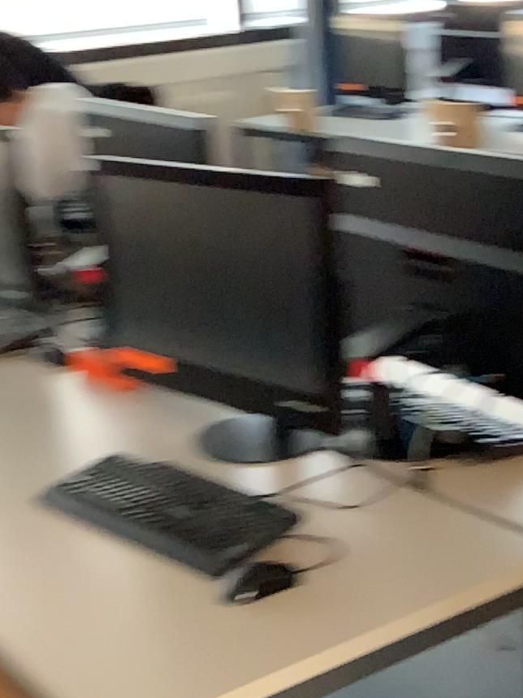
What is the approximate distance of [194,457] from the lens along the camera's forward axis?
7.07 feet

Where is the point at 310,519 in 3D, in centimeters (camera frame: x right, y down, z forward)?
(7, 25, 190)

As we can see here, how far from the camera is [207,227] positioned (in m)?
1.97

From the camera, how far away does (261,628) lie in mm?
1610

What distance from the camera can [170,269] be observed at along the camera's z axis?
206 centimetres

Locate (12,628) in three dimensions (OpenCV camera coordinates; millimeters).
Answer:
(-319, 357, 1641)

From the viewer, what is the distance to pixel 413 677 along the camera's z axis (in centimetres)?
272

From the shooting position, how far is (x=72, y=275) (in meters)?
2.28

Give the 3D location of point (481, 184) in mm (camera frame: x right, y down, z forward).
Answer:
(333, -249, 1986)

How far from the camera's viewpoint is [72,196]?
231 cm

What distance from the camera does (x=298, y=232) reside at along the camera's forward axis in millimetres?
1877

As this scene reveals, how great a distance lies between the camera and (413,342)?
212 centimetres
